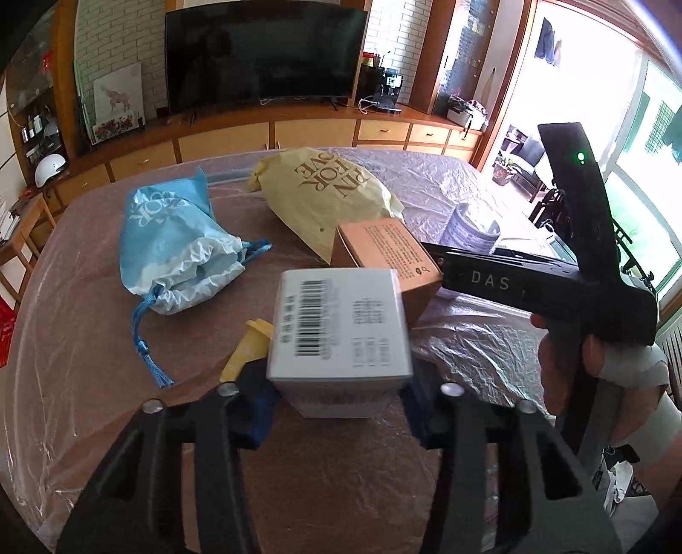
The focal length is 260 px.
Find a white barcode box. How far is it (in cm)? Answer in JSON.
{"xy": [339, 349], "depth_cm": 8.0}
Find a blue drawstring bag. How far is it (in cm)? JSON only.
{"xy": [178, 256], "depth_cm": 13.9}
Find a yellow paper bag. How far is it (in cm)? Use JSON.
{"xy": [316, 191], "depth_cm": 20.0}
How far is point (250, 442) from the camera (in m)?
0.062
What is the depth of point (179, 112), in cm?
115.3
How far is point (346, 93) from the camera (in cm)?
151.1
